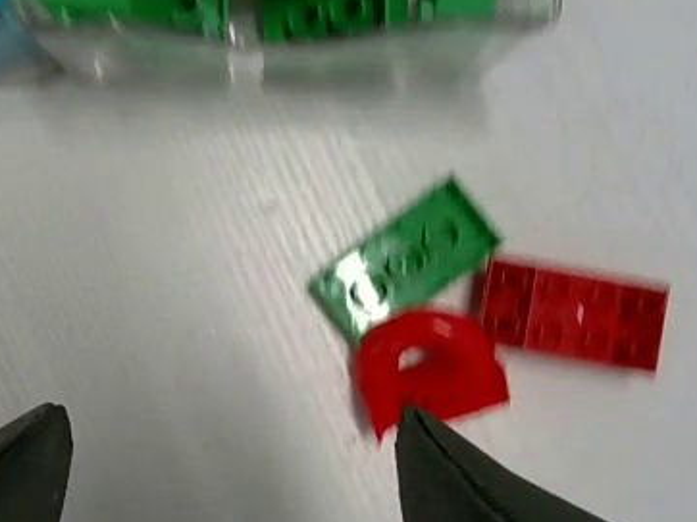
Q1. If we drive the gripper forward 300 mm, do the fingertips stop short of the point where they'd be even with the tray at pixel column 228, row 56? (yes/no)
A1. No

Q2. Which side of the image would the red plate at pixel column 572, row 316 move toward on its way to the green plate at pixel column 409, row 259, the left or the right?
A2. Left

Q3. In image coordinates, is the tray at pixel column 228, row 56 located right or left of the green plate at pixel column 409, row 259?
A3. Left

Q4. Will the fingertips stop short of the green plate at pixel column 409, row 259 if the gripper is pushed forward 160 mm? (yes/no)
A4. No

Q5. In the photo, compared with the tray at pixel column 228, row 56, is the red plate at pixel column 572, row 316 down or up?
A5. Down

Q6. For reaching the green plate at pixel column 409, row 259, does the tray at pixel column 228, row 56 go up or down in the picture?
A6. Down

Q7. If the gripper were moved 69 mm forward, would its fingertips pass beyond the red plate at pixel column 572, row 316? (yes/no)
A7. No

